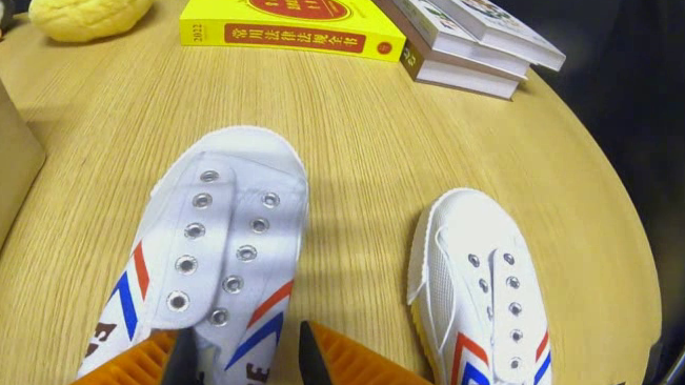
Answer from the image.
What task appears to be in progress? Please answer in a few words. Handling a pair of shoes.
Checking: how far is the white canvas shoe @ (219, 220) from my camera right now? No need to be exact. 0.14m.
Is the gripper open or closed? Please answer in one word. Open
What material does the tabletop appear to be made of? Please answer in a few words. Light-coloured wood or wood-effect laminate.
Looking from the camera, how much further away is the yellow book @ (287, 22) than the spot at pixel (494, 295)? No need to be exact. 0.18m.
